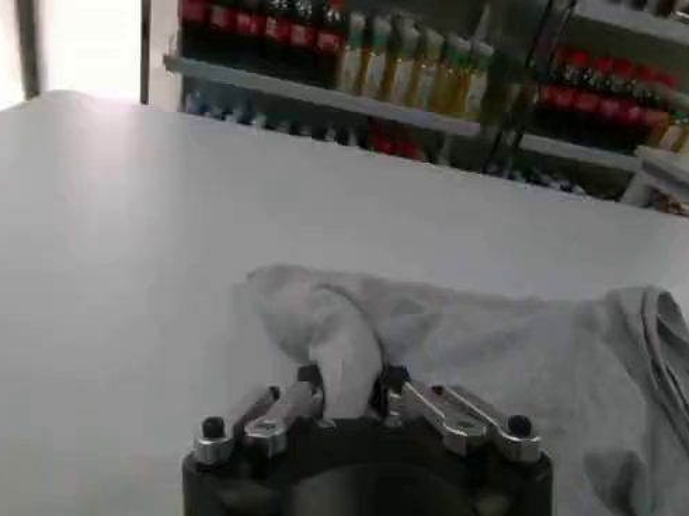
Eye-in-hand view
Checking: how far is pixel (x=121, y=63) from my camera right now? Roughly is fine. 180 cm
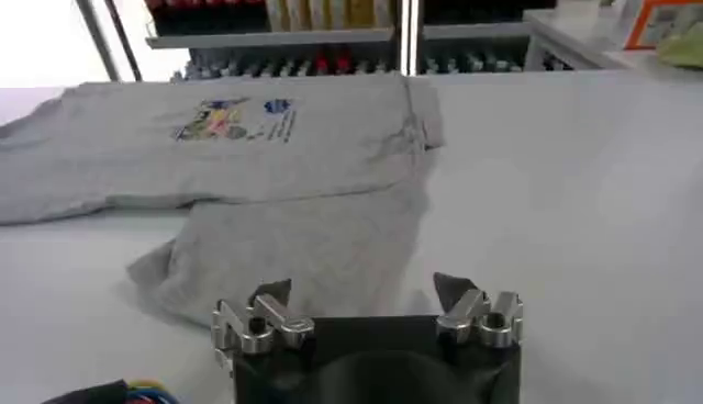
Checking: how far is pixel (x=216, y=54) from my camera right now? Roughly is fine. 153 cm
